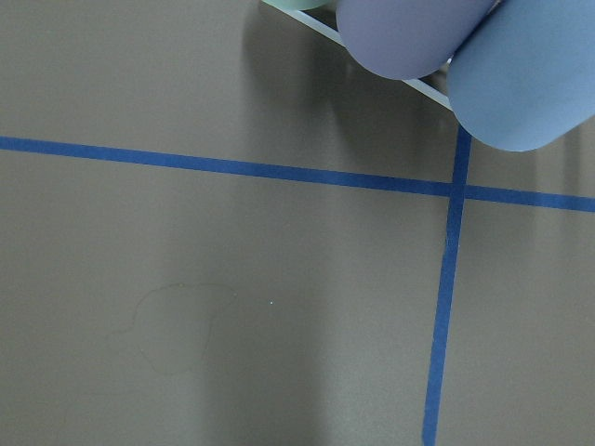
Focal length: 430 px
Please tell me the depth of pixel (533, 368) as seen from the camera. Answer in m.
~0.306 metres.
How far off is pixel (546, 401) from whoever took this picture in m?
~0.305 metres.
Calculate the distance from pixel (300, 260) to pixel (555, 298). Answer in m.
~0.184 metres.
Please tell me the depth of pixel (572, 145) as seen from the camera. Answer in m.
~0.305 metres.
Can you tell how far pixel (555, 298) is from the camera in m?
~0.305 metres.
